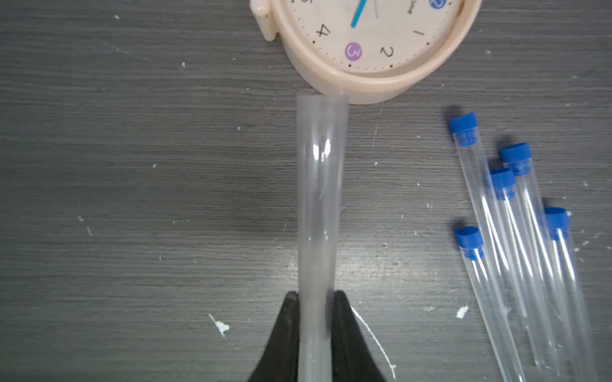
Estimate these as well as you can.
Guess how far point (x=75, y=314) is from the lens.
Depth: 16.2cm.
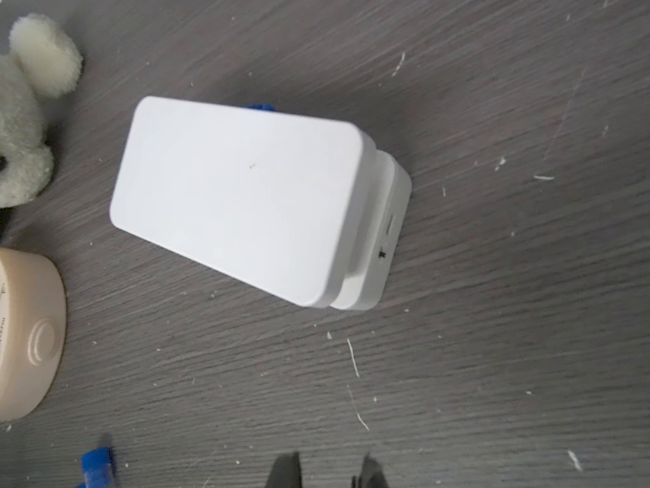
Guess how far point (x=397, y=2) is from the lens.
Depth: 21.4cm.
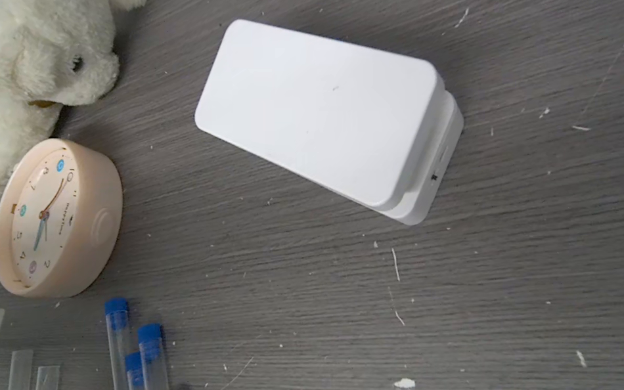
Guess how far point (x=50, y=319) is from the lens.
Depth: 39.6cm.
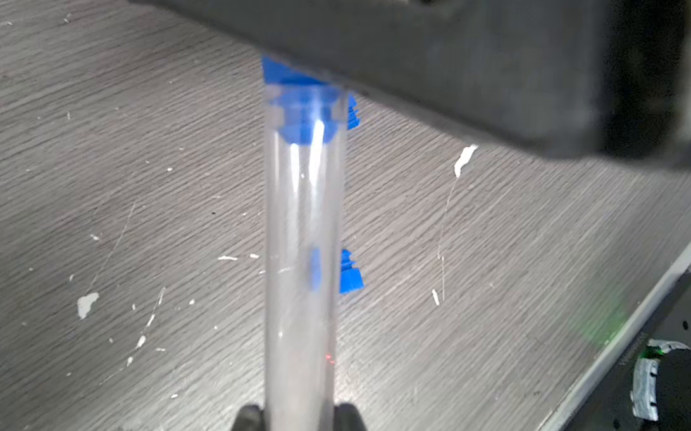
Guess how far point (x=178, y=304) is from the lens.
Depth: 19.4cm.
